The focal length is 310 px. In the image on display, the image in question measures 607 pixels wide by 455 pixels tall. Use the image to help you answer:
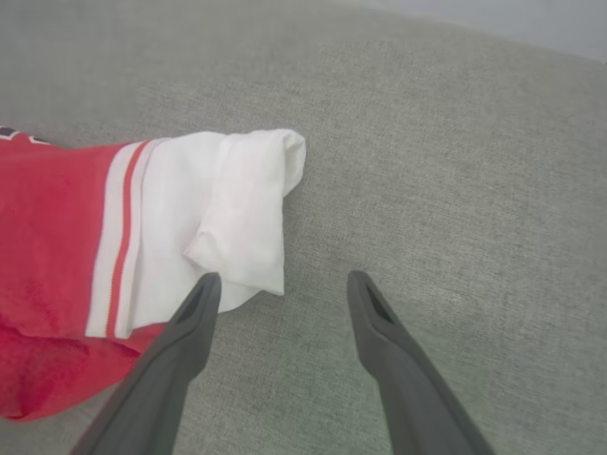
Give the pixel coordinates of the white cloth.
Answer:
(228,202)

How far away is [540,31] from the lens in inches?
15.06

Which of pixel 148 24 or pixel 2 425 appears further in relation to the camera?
pixel 148 24

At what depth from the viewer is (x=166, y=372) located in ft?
0.221

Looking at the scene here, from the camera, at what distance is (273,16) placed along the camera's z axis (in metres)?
0.246

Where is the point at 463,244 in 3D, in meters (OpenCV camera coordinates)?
(0.086, 0.010, 0.176)

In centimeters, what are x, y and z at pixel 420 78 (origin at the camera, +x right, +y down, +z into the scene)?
(8.2, -10.4, 22.4)

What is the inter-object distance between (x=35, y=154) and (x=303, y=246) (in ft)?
0.475

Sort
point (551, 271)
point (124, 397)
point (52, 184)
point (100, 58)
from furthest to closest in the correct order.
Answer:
point (100, 58) → point (551, 271) → point (52, 184) → point (124, 397)

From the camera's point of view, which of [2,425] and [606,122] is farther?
[606,122]

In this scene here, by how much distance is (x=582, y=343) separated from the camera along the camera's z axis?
162mm

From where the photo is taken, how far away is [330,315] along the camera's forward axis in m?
0.159

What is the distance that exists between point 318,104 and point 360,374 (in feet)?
0.532

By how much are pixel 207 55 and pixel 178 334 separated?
0.215m

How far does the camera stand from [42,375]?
4.82 inches

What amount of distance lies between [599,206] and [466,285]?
0.342 ft

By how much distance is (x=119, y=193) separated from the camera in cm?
13.7

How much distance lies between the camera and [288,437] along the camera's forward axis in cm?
14.3
